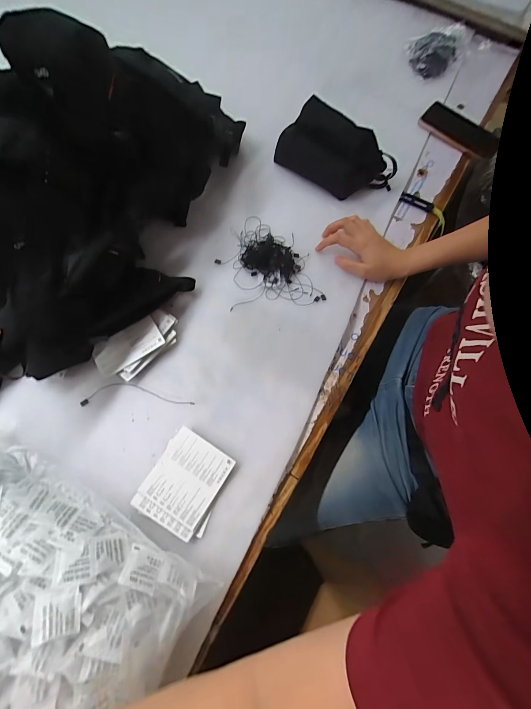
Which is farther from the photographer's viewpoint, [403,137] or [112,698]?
[403,137]

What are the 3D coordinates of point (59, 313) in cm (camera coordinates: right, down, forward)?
(-24.9, -5.0, 37.9)

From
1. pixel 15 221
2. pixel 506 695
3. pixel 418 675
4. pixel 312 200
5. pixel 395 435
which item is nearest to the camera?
pixel 506 695

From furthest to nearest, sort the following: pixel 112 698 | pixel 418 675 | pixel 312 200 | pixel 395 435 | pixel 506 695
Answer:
pixel 312 200, pixel 395 435, pixel 112 698, pixel 418 675, pixel 506 695

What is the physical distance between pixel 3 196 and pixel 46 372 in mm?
219

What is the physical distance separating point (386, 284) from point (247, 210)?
0.277 meters

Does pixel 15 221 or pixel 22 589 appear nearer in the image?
pixel 22 589

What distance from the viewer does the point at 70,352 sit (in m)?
0.423

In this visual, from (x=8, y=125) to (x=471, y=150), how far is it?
0.799 m

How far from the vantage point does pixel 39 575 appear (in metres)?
0.319

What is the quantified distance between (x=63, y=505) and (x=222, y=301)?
0.344m

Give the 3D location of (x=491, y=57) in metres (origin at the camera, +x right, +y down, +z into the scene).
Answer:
(0.514, -0.673, 0.713)

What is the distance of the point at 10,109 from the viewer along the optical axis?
1.042ft

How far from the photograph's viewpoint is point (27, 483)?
0.382m

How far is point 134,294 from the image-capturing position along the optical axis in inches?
17.41

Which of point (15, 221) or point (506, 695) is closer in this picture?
point (506, 695)

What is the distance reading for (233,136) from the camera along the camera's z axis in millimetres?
570

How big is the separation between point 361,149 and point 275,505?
0.586 meters

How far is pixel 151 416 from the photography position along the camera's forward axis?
17.90 inches

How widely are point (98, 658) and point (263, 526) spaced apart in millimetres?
206

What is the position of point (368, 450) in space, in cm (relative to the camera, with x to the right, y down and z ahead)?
(16.5, 15.4, 50.4)

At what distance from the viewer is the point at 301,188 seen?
1.932 feet

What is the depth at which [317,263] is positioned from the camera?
0.544 meters
